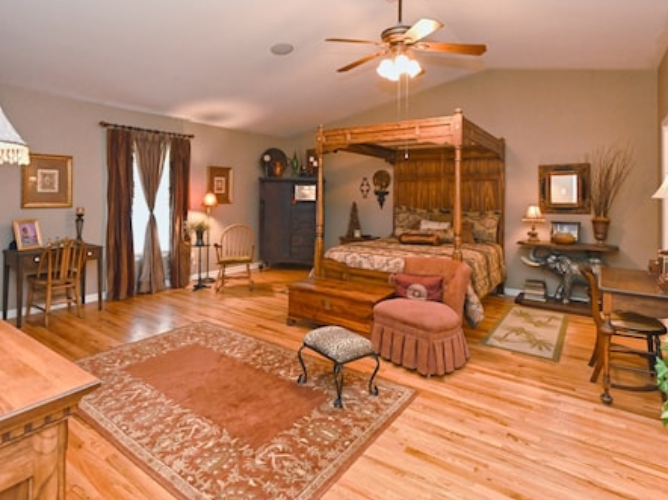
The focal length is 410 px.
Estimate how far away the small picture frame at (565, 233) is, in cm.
535.5
